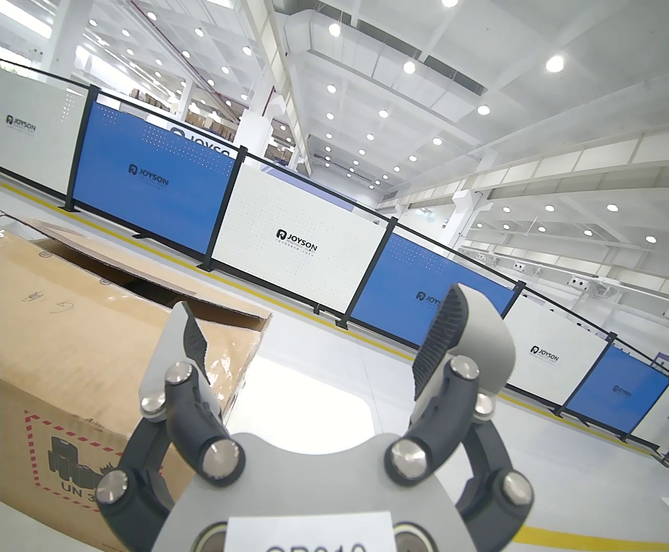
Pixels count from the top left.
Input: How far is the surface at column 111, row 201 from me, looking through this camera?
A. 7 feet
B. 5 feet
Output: A
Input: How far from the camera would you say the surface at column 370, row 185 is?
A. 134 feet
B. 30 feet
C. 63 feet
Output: B
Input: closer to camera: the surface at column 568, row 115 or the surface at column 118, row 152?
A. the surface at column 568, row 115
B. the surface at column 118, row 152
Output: B
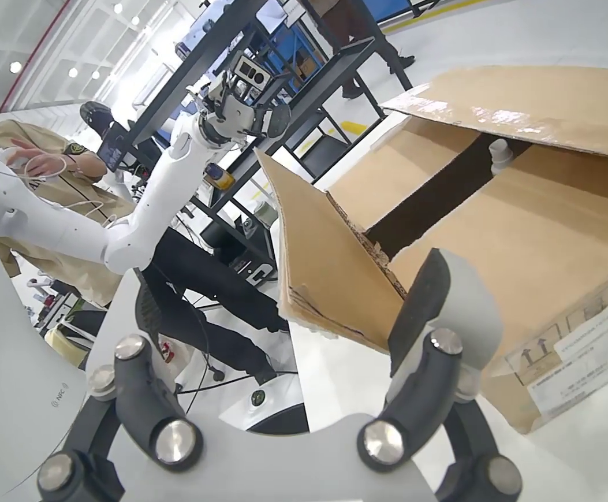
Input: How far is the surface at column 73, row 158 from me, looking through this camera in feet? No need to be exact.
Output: 3 feet
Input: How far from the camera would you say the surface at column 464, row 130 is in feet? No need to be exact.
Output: 1 foot
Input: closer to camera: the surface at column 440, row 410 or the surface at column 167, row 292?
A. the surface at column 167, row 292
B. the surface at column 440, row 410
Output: B
